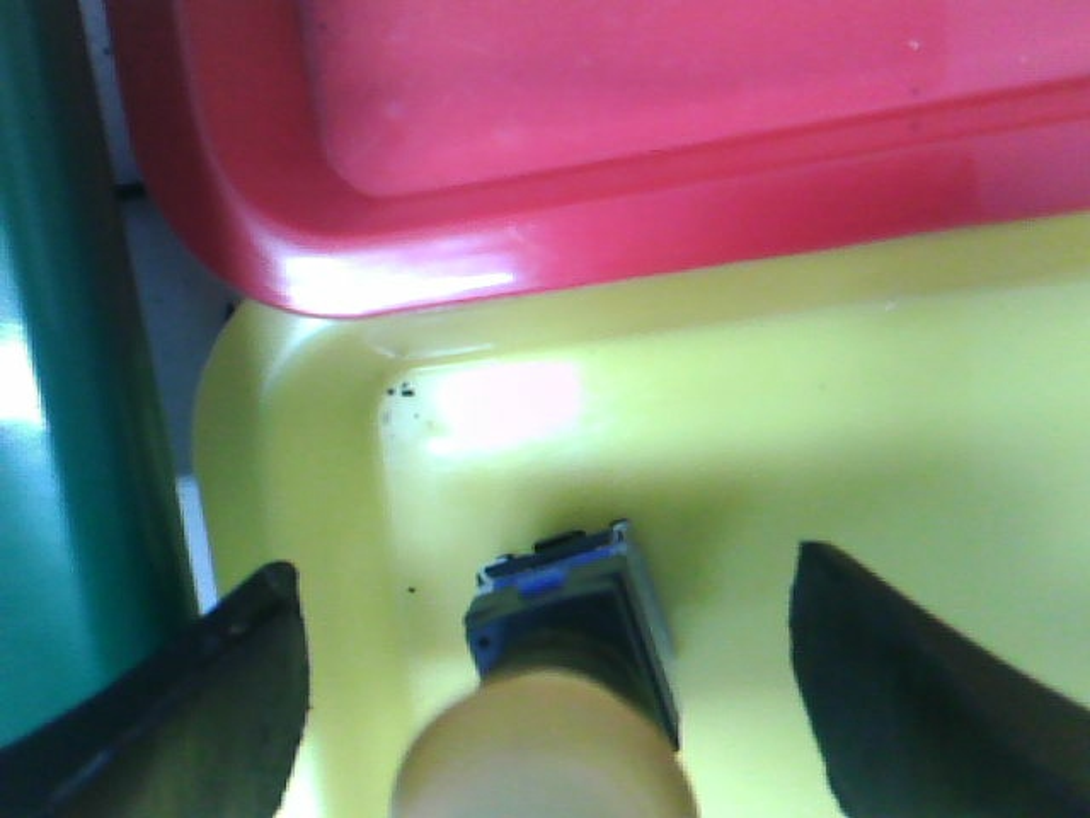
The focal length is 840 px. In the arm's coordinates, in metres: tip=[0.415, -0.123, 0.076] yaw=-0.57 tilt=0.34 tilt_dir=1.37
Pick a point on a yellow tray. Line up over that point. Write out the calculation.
Yellow tray: at (876, 399)
Spot straight below the gripper: (577, 575)
Gap right in the image ≈ 0.057 m
Gap up in the image ≈ 0.027 m
Image right, in the arm's axes = (cos(yaw), sin(yaw)) = (cos(-0.57), sin(-0.57)) = (0.842, -0.540)
Image up, in the arm's axes = (-sin(yaw), cos(yaw)) = (0.540, 0.842)
Move = gap right * image right + gap up * image up = 0.057 * (0.842, -0.540) + 0.027 * (0.540, 0.842) = (0.063, -0.008) m
Goal = tip + move = (0.415, -0.123) + (0.063, -0.008) = (0.478, -0.131) m
Distance to move = sqrt(0.063^2 + (-0.008)^2) = 0.064 m
Lined up before moving (within 0.02 m)? 0.064 >= 0.02, so no
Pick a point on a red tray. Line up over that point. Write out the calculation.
Red tray: at (361, 157)
Spot straight below the gripper: (577, 575)
Gap right in the image ≈ -0.043 m
Gap up in the image ≈ 0.077 m
Image right, in the arm's axes = (cos(yaw), sin(yaw)) = (cos(-0.57), sin(-0.57)) = (0.842, -0.540)
Image up, in the arm's axes = (-sin(yaw), cos(yaw)) = (0.540, 0.842)
Move = gap right * image right + gap up * image up = -0.043 * (0.842, -0.540) + 0.077 * (0.540, 0.842) = (0.005, 0.088) m
Goal = tip + move = (0.415, -0.123) + (0.005, 0.088) = (0.420, -0.035) m
Distance to move = sqrt(0.005^2 + 0.088^2) = 0.088 m
Lined up before moving (within 0.02 m)? 0.088 >= 0.02, so no
